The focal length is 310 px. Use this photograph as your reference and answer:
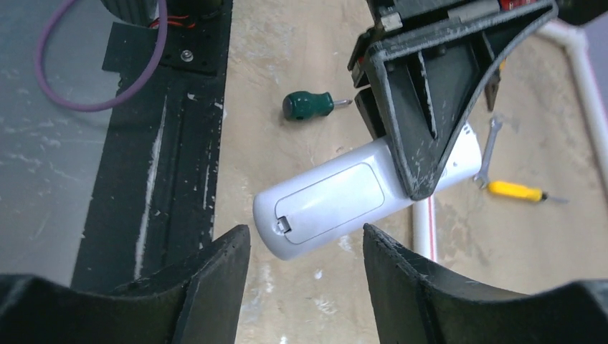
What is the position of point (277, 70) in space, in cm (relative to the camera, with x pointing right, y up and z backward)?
(-4.0, 13.3, -39.2)

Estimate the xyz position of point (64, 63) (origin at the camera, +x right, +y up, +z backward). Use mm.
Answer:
(-251, 115, -314)

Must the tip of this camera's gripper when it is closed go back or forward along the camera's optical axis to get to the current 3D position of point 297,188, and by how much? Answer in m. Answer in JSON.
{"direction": "forward", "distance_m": 0.030}

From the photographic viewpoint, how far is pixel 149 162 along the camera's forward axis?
307 millimetres

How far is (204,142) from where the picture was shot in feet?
1.094

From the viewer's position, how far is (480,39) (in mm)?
163

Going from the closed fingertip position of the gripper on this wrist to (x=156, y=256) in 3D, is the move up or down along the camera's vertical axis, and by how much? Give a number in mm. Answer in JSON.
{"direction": "down", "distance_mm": 47}

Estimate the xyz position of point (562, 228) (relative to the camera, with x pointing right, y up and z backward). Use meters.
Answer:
(0.373, -0.078, -0.454)

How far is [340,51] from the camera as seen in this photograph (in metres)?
0.436

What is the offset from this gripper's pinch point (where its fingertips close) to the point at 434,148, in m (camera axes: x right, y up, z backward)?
(0.070, 0.041, -0.023)

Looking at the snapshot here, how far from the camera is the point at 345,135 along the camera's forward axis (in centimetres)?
39.1

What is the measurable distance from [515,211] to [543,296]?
0.477 m

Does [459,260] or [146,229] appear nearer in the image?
[146,229]

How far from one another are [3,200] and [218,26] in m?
0.279

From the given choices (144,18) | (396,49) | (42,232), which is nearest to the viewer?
(396,49)

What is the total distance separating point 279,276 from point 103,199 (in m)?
0.180

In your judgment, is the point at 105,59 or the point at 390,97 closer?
the point at 390,97

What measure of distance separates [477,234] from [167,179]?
37.8 cm

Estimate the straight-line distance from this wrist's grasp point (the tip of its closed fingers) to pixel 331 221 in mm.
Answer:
32

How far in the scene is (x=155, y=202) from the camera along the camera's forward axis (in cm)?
29.8

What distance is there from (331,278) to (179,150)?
0.677ft

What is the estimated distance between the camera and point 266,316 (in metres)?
0.294

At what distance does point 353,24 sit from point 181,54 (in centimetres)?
25.4

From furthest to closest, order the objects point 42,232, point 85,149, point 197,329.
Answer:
point 85,149
point 42,232
point 197,329

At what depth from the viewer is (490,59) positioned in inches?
6.41

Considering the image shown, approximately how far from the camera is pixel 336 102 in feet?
1.295

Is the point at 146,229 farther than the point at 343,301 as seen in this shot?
No
